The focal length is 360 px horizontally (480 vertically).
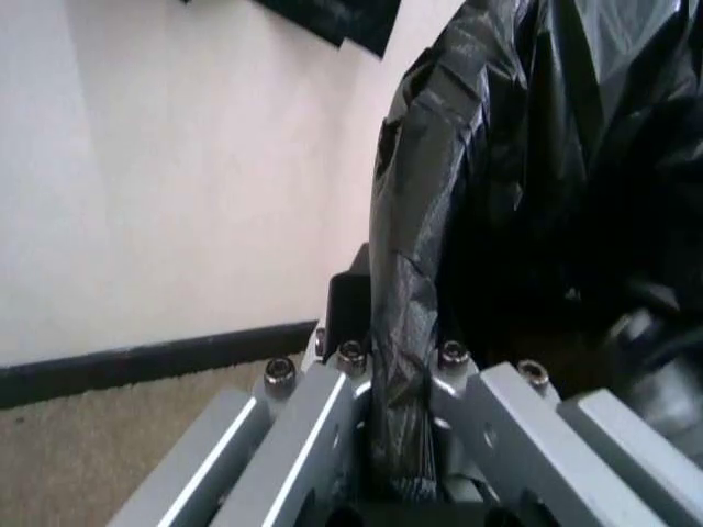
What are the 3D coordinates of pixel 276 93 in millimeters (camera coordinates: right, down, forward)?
(-81, -142, 390)

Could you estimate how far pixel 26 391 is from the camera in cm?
43.5

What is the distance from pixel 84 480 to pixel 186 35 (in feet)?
1.299

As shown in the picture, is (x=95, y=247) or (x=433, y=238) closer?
(x=433, y=238)

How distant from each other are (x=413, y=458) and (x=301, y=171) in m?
0.394

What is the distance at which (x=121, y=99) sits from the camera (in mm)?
332

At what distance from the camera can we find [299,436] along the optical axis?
0.227 ft

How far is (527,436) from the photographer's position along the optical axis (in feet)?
0.220

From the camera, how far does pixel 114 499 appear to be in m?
0.413

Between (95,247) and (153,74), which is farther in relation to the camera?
(95,247)

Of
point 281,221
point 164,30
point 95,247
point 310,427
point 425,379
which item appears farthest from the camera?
point 281,221

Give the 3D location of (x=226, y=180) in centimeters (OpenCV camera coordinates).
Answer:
(-14.5, -7.5, 41.6)

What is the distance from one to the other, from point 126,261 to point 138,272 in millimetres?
18

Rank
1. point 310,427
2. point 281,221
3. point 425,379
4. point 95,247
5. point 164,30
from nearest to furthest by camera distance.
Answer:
point 310,427
point 425,379
point 164,30
point 95,247
point 281,221

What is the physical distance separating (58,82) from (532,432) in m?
0.402

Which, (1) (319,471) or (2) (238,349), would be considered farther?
(2) (238,349)

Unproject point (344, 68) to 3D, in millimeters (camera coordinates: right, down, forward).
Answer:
(-7, -170, 409)

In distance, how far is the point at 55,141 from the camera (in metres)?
0.327

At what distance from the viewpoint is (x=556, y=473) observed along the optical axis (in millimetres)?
61

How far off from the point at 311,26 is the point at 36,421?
1.585ft

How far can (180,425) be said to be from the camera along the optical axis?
1.596 feet

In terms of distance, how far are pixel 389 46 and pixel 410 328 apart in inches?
15.16

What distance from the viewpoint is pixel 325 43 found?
0.387m
